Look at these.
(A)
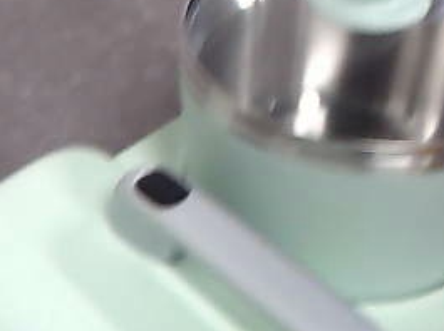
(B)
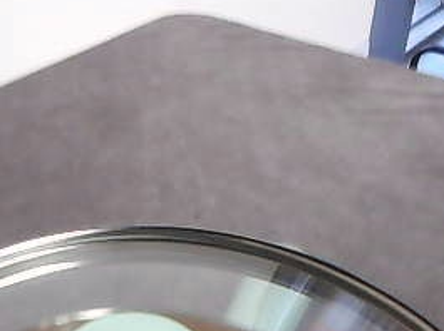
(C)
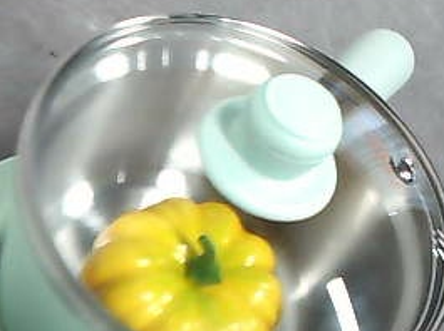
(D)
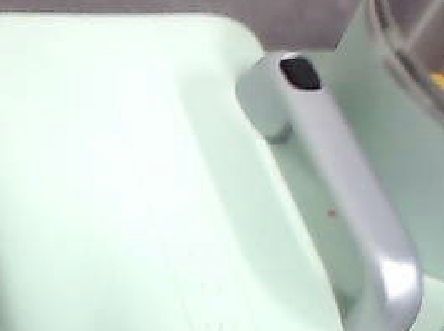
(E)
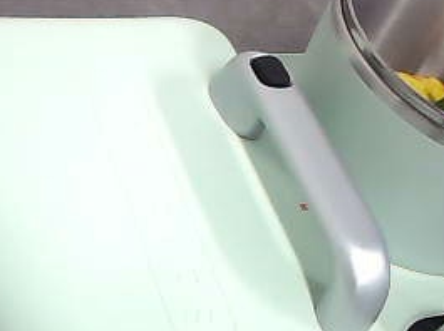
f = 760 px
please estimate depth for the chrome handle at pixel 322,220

Estimated at 315 millimeters.

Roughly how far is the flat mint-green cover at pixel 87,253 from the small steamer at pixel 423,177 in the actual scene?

159 millimeters

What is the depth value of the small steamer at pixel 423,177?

About 361 millimeters from the camera.

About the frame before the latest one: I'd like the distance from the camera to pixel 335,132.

Its depth is about 331 millimeters.

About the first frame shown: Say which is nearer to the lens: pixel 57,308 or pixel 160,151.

Pixel 57,308 is nearer the lens.

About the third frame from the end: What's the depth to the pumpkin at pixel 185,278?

Approximately 283 millimeters.

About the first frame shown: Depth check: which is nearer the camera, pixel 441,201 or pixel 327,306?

Pixel 327,306, I think.

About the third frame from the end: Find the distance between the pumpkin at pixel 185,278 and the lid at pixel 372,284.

71 millimeters

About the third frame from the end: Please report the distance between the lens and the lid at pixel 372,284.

I'd estimate 294 millimeters.

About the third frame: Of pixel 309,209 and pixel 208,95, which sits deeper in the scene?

Pixel 208,95 is further.

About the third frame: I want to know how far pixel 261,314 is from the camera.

It's about 284 millimeters away.

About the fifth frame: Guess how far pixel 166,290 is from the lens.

Roughly 303 millimeters.

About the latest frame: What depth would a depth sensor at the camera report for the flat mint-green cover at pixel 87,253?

Depth: 302 millimeters.

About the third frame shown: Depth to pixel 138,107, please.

That's 297 millimeters.

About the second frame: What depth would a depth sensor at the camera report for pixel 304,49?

About 884 millimeters from the camera.

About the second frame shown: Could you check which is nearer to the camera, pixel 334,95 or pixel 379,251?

It looks like pixel 379,251 is nearer.

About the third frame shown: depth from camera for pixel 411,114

Close to 555 millimeters.

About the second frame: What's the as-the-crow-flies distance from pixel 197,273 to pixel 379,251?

Straight line: 390 millimeters.

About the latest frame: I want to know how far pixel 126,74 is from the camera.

Roughly 379 millimeters from the viewpoint.

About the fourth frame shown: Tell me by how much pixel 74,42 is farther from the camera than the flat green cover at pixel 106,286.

by 81 millimeters

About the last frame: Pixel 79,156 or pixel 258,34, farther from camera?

Probably pixel 258,34.

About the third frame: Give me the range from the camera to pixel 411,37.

Roughly 605 millimeters from the viewpoint.

